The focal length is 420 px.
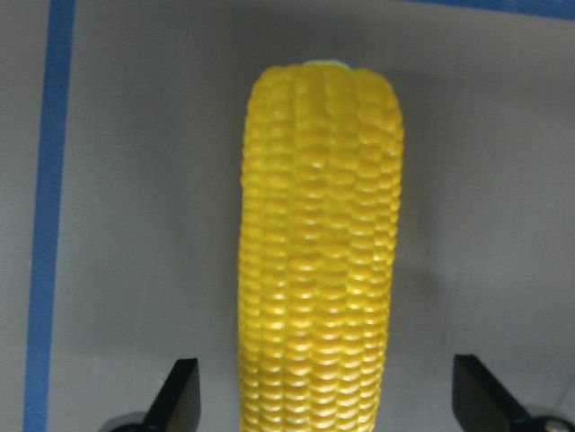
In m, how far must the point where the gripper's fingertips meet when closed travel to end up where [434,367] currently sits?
0.044

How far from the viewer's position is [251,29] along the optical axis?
0.153 meters

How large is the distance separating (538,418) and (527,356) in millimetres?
63

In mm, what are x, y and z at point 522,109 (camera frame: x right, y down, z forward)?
(86, -39, 154)

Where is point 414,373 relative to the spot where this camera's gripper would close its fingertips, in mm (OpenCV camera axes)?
(36, 3, 2)

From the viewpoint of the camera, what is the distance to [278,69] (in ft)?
0.390

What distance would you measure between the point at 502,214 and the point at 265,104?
0.101 m

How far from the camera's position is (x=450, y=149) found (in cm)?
15.5

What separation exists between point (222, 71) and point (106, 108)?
0.151 feet

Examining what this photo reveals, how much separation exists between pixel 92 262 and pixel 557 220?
179mm

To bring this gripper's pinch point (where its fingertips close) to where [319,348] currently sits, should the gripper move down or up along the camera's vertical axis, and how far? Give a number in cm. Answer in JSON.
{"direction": "up", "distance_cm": 2.2}

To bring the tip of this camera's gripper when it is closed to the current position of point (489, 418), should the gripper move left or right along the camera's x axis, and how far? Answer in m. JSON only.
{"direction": "right", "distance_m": 0.045}

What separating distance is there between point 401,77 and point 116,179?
4.47 inches

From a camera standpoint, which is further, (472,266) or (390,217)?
(472,266)

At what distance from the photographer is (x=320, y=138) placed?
112 mm

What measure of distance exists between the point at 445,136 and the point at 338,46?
0.170 feet

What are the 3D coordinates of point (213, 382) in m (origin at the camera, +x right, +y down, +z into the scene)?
(-0.031, 0.066, 0.164)

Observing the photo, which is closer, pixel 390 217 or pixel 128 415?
pixel 390 217

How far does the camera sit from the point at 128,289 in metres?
0.161

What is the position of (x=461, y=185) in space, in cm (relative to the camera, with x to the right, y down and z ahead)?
(6.4, -1.1, 15.6)

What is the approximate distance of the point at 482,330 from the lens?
0.161 metres

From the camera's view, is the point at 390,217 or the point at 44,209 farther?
the point at 44,209

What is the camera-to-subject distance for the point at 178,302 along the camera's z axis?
16.1cm

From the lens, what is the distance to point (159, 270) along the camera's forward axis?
161 mm

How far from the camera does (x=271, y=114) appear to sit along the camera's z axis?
115mm
